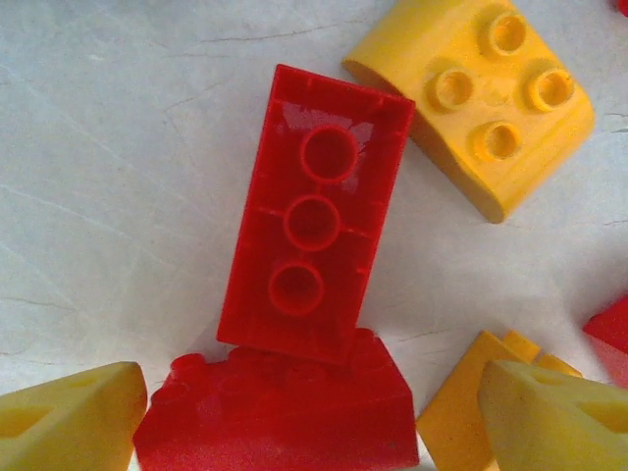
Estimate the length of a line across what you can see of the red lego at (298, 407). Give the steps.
Physical size ≈ 6.0 cm
Opposite edges: (140, 426), (410, 395)
Size in pixels = √((410 − 140)² + (426 − 395)²) = 272 px
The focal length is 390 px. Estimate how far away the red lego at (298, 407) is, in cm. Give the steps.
Distance = focal length × physical size / size in pixels = 390 × 6.0 / 272 = 8.6 cm
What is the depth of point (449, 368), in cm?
12.0
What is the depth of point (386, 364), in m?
0.097
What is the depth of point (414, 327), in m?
0.117
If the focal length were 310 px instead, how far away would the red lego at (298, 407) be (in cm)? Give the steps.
Distance = focal length × physical size / size in pixels = 310 × 6.0 / 272 = 6.8 cm
